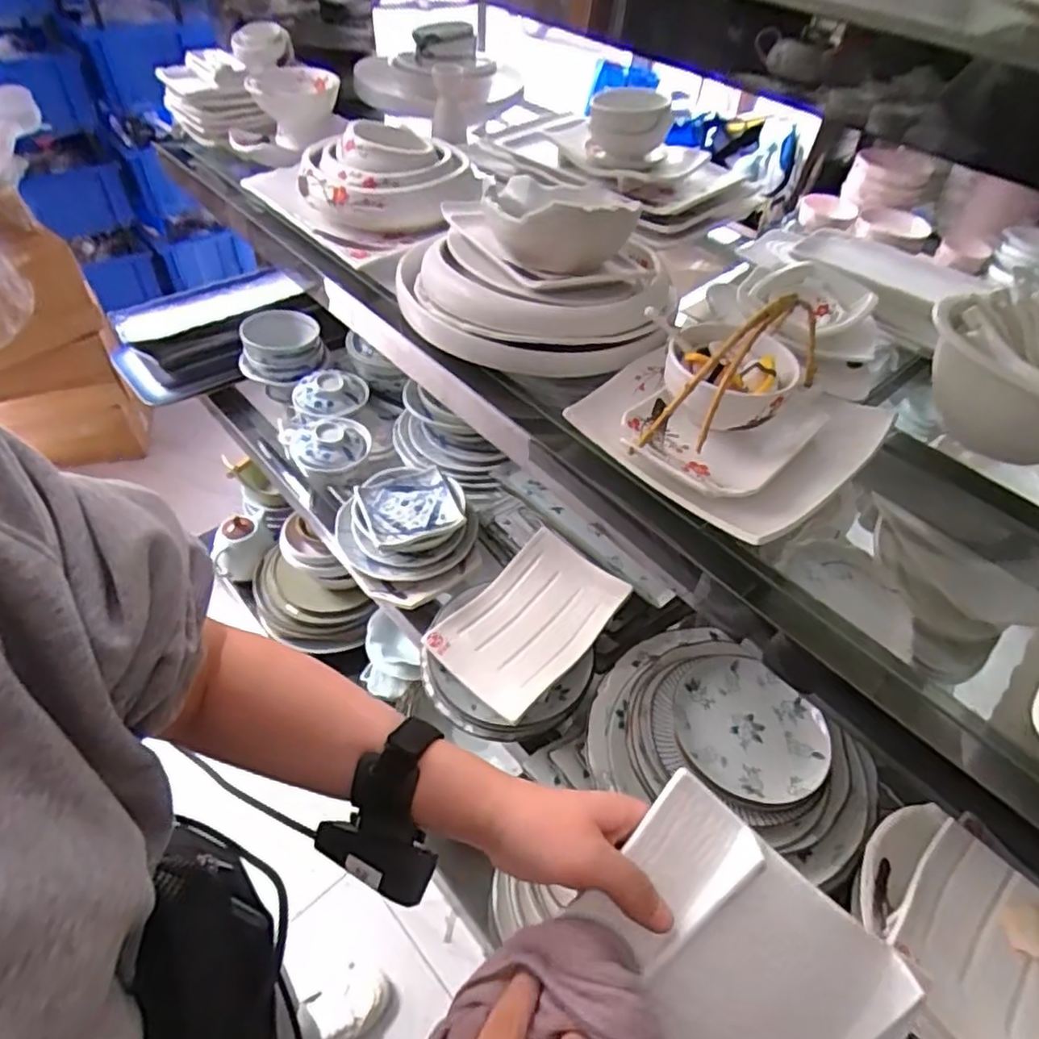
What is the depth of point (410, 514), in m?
0.89
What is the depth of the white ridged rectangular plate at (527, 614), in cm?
74.3
